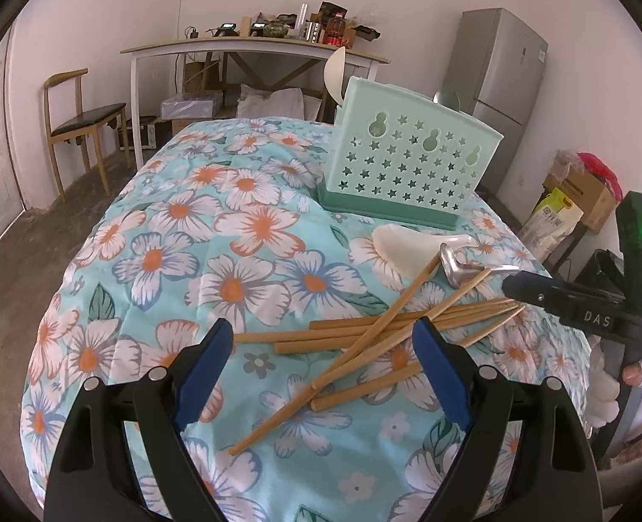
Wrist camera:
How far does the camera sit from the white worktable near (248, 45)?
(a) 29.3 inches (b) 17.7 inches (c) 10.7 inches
(a)
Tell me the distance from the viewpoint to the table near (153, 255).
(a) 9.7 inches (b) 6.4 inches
(b)
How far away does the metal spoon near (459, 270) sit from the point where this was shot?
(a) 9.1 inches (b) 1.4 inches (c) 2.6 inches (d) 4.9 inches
(a)
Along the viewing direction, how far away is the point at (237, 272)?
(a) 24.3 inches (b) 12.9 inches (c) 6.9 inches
(c)
